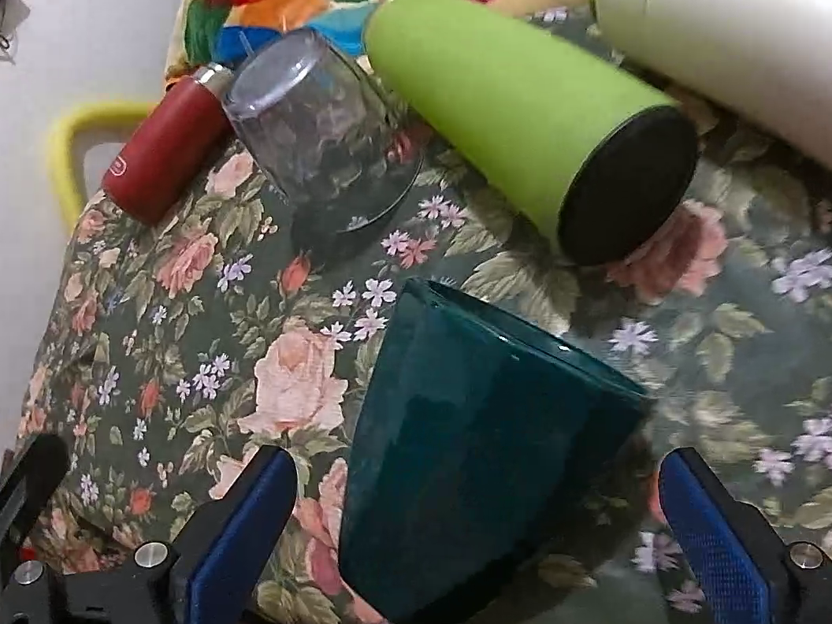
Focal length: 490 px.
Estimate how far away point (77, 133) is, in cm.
92.8
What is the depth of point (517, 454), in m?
0.10
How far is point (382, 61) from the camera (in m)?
0.21
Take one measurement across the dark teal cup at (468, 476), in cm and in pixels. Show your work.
Physical span ≈ 5.5 cm
Endpoints: (357, 419), (557, 522)
Apparent span = √((557 − 357)² + (522 − 419)²) = 225 px
